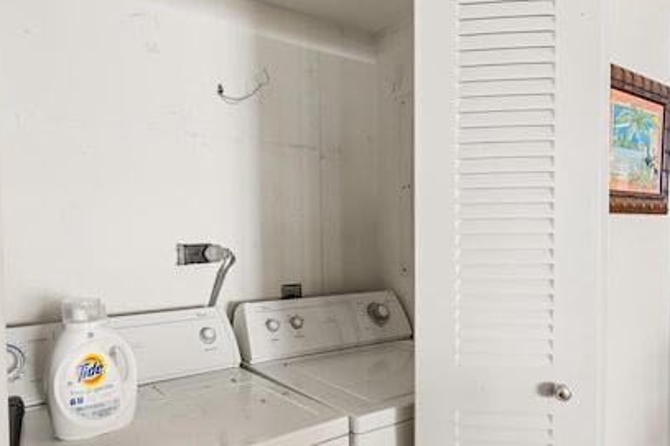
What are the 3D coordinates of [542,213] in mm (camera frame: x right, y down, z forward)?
(501, -20, 1223)

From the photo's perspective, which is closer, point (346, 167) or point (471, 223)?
point (471, 223)

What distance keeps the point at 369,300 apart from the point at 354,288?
0.48ft

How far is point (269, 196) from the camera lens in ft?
6.60

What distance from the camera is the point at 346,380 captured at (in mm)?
1524

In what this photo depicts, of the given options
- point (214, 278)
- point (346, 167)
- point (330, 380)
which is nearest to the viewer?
point (330, 380)

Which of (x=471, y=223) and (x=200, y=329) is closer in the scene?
(x=471, y=223)

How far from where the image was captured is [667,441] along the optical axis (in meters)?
1.91

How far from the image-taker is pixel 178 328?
5.29 feet

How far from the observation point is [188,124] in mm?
1815

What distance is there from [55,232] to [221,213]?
23.3 inches

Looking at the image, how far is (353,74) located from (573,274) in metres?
1.44

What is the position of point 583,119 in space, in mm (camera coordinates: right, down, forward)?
(584, -241, 1212)

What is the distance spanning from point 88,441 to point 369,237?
1.51 m

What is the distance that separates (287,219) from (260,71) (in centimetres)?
61

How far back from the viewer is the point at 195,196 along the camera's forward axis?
5.97 feet

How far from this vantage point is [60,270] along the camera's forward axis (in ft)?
4.96

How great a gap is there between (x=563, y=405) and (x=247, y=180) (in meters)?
1.34

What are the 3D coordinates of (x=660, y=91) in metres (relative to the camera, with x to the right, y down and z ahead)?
(1.19, -0.47, 1.90)

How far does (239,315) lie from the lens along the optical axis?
5.85 ft

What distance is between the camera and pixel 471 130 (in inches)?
48.5

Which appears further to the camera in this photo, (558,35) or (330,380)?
(330,380)

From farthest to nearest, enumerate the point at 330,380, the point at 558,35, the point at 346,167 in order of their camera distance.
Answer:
1. the point at 346,167
2. the point at 330,380
3. the point at 558,35
